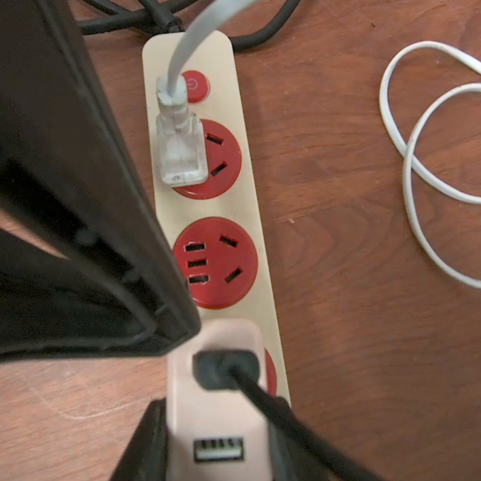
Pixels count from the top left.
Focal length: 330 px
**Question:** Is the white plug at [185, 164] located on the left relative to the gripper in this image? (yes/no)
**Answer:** Yes

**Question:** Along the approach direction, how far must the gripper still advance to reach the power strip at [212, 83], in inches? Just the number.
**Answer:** 4.4

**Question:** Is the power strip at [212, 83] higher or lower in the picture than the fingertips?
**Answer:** Higher

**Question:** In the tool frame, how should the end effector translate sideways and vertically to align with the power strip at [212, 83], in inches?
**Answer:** left 0.2, up 2.9

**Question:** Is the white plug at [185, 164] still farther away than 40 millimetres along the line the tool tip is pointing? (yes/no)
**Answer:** Yes

